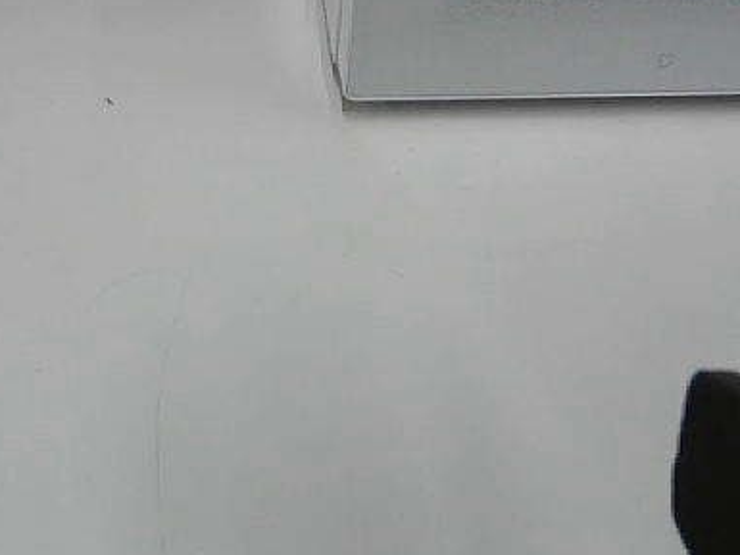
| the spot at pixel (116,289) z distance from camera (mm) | 447 |
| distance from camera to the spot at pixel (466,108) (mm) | 553 |
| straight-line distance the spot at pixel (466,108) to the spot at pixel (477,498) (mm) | 245 |
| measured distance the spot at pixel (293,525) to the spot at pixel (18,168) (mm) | 246 |
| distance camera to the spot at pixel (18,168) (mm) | 491 |
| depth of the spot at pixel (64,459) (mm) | 389 |
